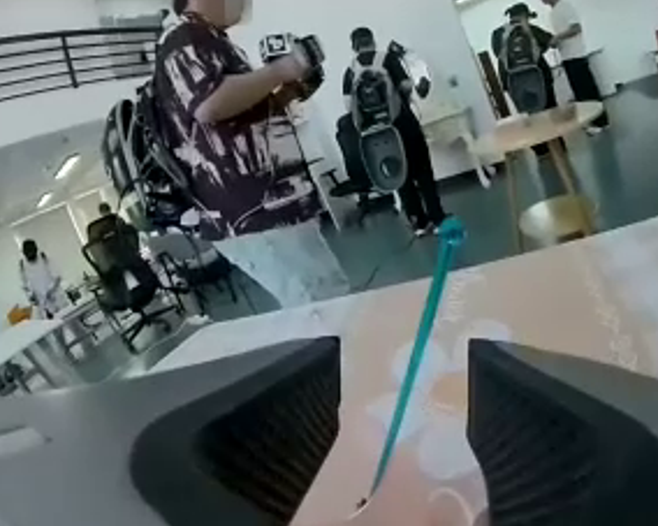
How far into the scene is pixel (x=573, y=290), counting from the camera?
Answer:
~13.1 inches.
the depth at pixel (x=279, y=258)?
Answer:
~40.4 inches.
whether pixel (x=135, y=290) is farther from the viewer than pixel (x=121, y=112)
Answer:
Yes.
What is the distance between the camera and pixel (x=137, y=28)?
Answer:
~161.7 inches.
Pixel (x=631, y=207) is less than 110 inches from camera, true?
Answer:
Yes.
